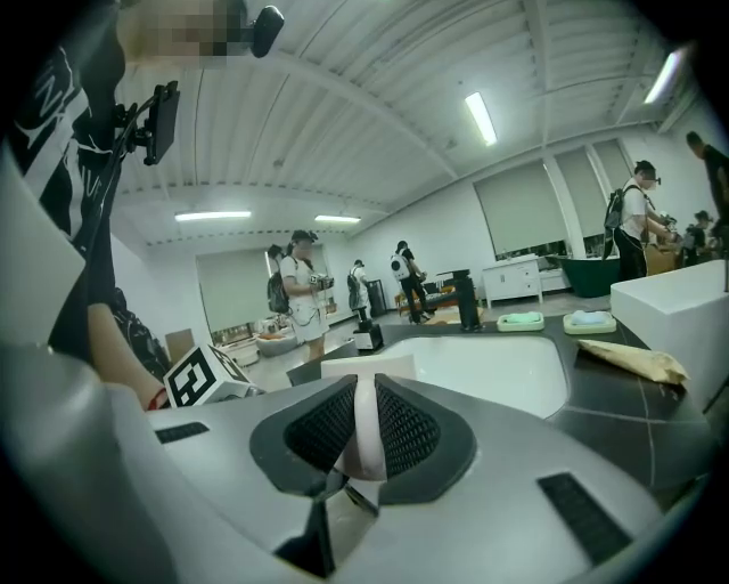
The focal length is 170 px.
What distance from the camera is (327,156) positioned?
2079 mm

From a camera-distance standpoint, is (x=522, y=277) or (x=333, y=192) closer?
(x=522, y=277)

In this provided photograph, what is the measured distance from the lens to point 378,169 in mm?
2644

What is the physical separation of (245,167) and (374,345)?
8.943 feet

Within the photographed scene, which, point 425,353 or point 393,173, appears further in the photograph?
point 393,173

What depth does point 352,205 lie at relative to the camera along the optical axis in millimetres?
3500

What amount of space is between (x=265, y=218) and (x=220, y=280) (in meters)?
1.815

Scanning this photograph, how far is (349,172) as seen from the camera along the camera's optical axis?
8.471 feet

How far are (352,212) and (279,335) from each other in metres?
3.502

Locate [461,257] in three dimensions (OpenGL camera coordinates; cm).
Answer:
(210.5, 73.9, -343.1)

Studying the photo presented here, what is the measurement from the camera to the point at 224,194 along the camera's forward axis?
6.292 ft

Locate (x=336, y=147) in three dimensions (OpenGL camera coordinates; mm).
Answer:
(-390, 1956, -1936)

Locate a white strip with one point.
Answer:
(367, 439)

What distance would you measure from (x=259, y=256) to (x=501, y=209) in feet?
18.565

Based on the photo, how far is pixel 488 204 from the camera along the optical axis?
2.861 meters

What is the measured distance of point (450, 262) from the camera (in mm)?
3627

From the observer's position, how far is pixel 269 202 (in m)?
2.661

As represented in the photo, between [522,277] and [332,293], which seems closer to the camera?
[522,277]
